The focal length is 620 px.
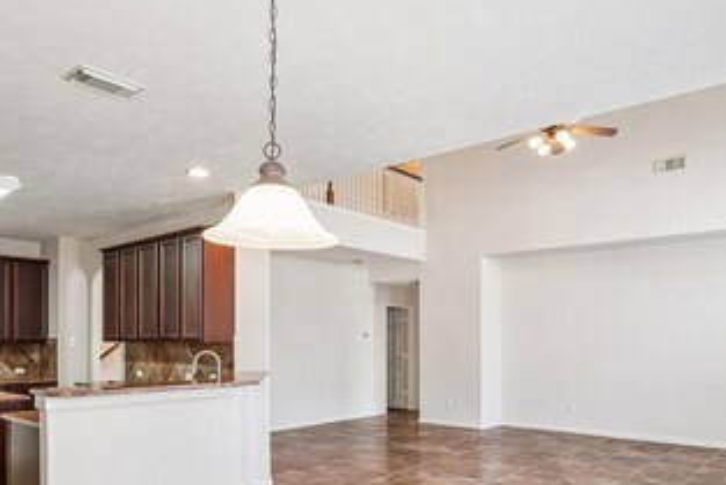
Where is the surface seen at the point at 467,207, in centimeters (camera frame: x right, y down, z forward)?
(145, -43, 915)

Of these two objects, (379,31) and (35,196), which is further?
(35,196)

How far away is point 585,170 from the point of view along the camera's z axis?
818 centimetres

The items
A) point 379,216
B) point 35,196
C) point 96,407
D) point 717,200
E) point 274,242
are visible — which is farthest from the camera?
point 379,216

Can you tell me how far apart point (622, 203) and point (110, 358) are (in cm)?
650

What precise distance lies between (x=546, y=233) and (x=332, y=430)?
3914 mm

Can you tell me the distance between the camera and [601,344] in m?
8.23

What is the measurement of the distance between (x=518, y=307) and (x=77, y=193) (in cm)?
613

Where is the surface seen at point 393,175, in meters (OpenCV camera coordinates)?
(0.40, -0.92, 9.40)

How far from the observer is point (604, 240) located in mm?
7875

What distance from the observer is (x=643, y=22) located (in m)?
2.88

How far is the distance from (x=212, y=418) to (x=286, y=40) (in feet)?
7.85

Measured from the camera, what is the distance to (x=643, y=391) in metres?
7.82

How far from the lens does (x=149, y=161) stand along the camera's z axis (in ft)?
15.0

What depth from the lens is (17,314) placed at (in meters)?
7.14

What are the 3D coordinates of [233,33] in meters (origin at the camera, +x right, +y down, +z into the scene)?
(-0.59, -0.90, 2.86)

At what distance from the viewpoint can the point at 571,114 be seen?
3923 mm

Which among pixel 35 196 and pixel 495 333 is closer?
pixel 35 196

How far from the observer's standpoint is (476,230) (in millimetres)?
9002

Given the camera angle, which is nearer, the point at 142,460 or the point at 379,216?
the point at 142,460

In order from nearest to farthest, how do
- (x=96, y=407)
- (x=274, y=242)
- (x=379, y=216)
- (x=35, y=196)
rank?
(x=274, y=242) < (x=96, y=407) < (x=35, y=196) < (x=379, y=216)

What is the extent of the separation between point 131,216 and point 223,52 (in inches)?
152

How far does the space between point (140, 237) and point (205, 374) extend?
74.6 inches
